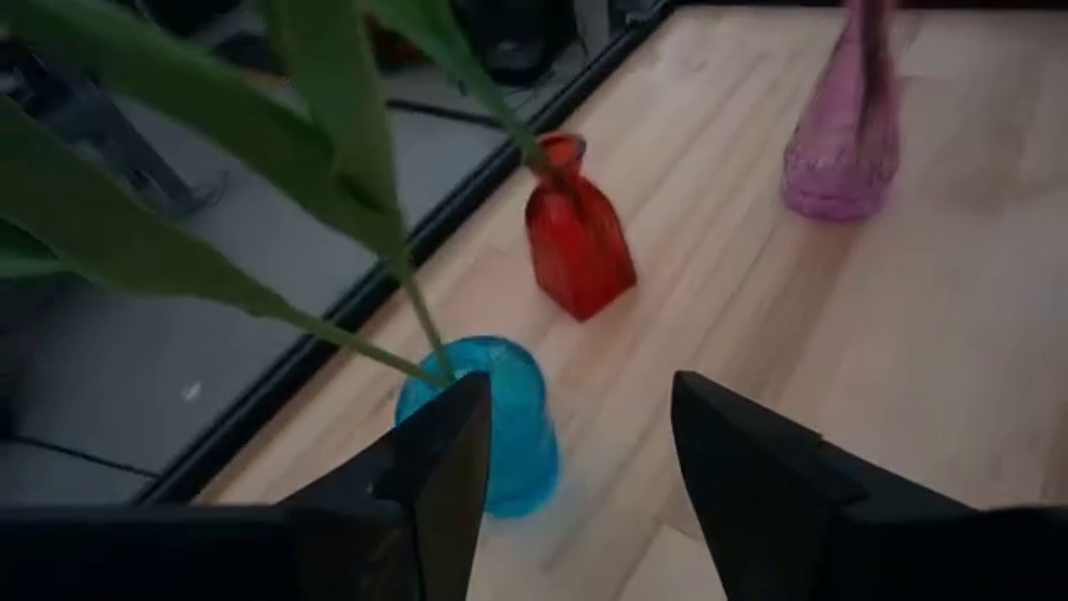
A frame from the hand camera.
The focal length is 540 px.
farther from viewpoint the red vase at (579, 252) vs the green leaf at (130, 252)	red vase
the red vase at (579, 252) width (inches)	2
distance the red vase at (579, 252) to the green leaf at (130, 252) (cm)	24
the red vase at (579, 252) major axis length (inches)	5
